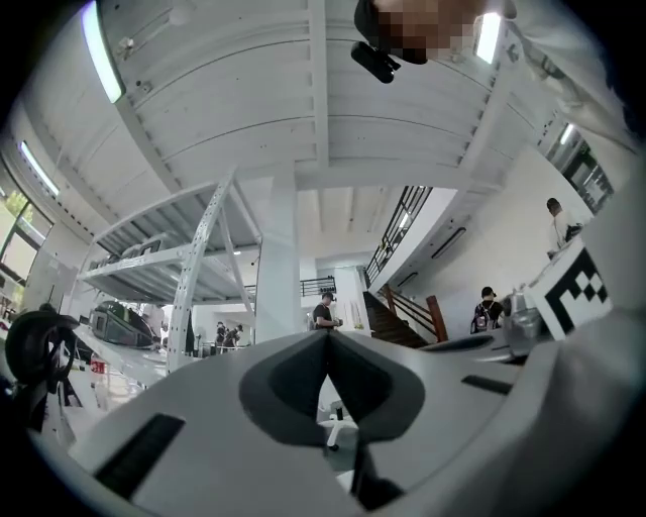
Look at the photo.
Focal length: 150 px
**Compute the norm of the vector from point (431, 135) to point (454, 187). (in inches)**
32.0 inches

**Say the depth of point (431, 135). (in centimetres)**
126.7 centimetres

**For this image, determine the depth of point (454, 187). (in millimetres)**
1639 millimetres

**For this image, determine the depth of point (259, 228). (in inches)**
41.0 inches

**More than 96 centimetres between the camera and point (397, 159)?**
Yes

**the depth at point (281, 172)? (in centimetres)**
138.9 centimetres

